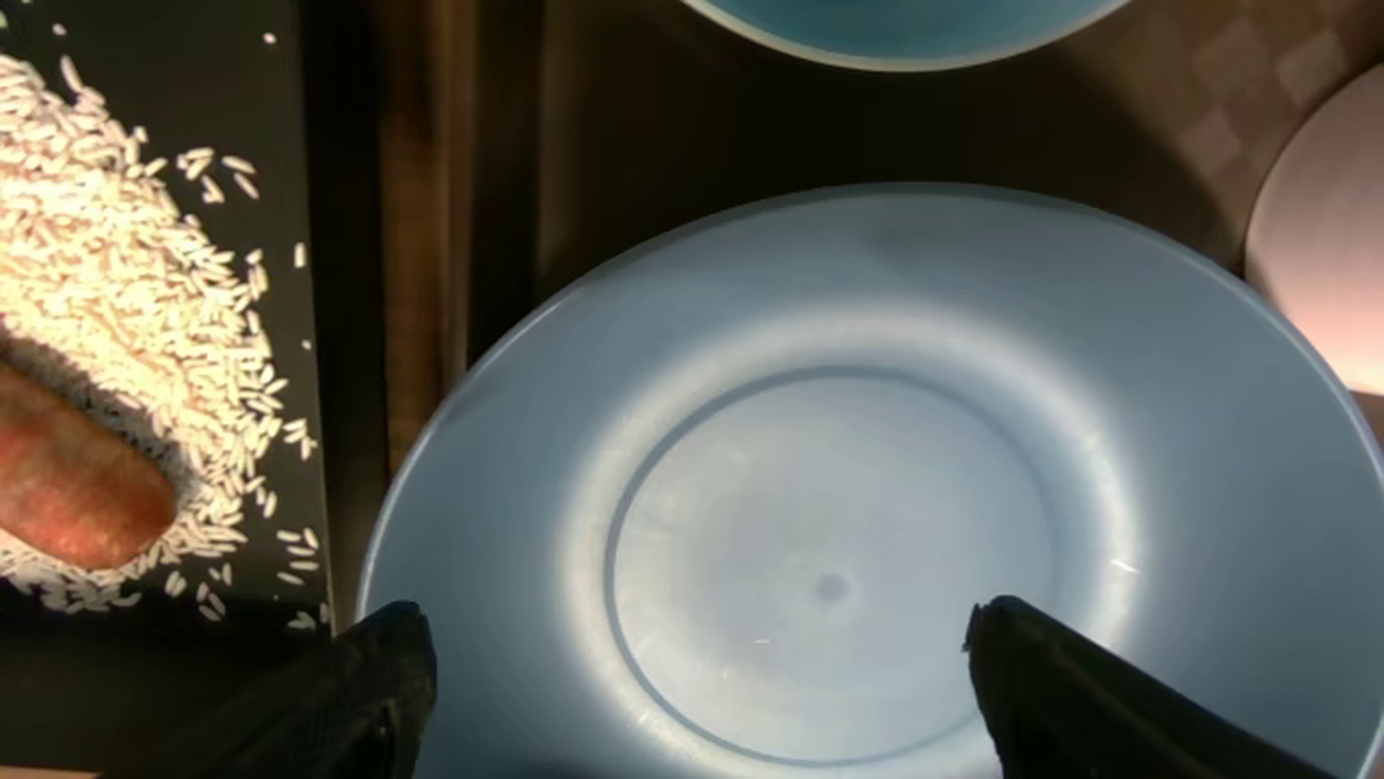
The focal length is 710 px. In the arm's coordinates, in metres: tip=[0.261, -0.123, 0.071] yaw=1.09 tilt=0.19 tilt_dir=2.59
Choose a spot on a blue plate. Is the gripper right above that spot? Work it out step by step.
Blue plate: pixel (900, 401)
Spot straight below the gripper: (690, 442)
Error right in the image ~ 0.051 m
Error up in the image ~ 0.011 m
Image right, in the arm's axes = (cos(yaw), sin(yaw)) = (cos(1.09), sin(1.09)) = (0.462, 0.887)
Image up, in the arm's axes = (-sin(yaw), cos(yaw)) = (-0.887, 0.462)
Move = error right * image right + error up * image up = 0.051 * (0.462, 0.887) + 0.011 * (-0.887, 0.462) = (0.014, 0.050) m
New position = tip + move = (0.261, -0.123) + (0.014, 0.050) = (0.275, -0.073) m
Distance to move = sqrt(0.014**2 + 0.050**2) = 0.052 m
Lined up (within 0.02 m)? 0.052 >= 0.02, so no
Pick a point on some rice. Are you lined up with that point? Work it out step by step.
Rice: pixel (126, 304)
Spot straight below the gripper: (690, 442)
Error right in the image ~ -0.131 m
Error up in the image ~ 0.033 m
Image right, in the arm's axes = (cos(yaw), sin(yaw)) = (cos(1.09), sin(1.09)) = (0.462, 0.887)
Image up, in the arm's axes = (-sin(yaw), cos(yaw)) = (-0.887, 0.462)
Move = error right * image right + error up * image up = -0.131 * (0.462, 0.887) + 0.033 * (-0.887, 0.462) = (-0.090, -0.101) m
New position = tip + move = (0.261, -0.123) + (-0.090, -0.101) = (0.171, -0.224) m
Distance to move = sqrt((-0.090)**2 + (-0.101)**2) = 0.135 m
Lined up (within 0.02 m)? 0.135 >= 0.02, so no
